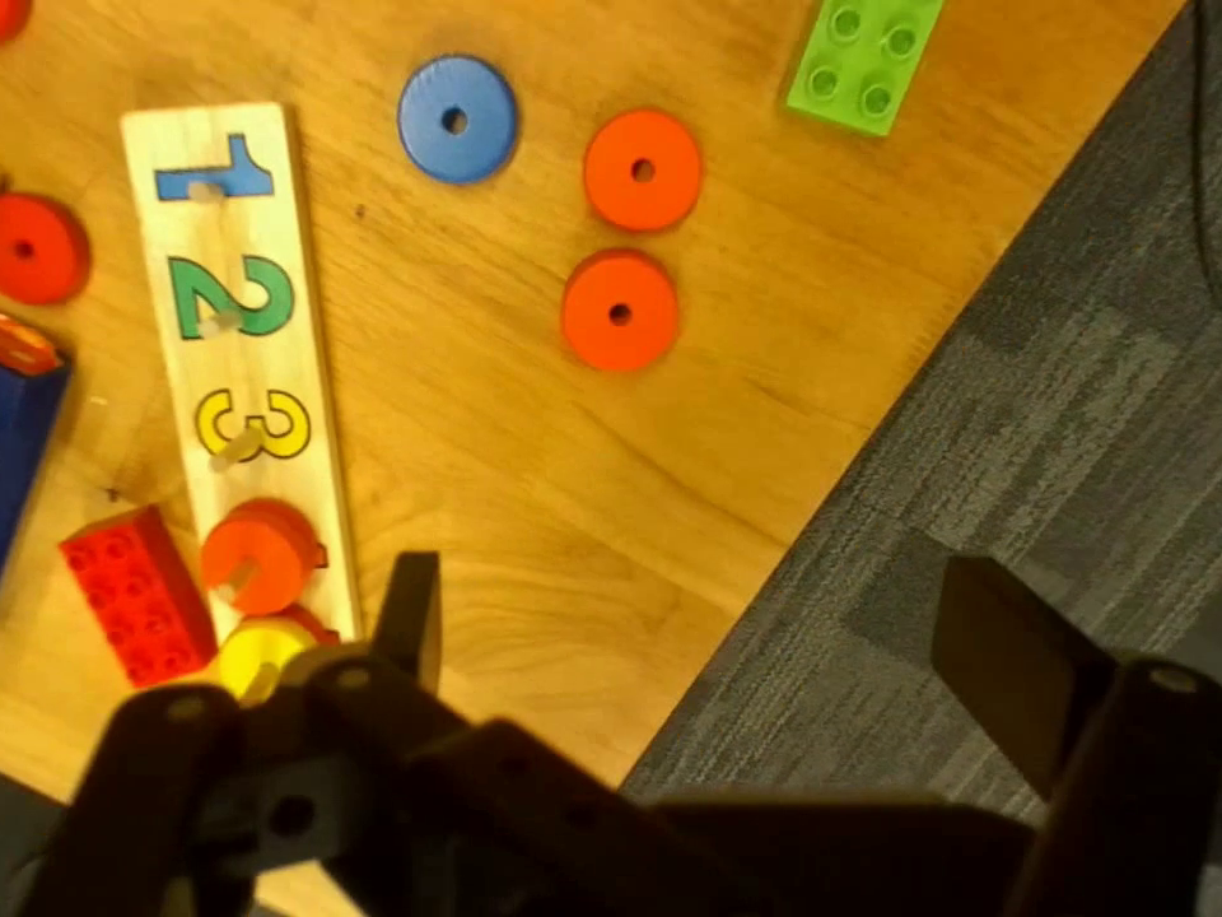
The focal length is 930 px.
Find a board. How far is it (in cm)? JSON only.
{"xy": [211, 154], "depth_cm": 29.9}
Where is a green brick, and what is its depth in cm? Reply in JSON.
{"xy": [867, 40], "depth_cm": 26.4}
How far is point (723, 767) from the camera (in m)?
1.39
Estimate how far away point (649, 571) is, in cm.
34.4
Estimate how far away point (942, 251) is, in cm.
30.0
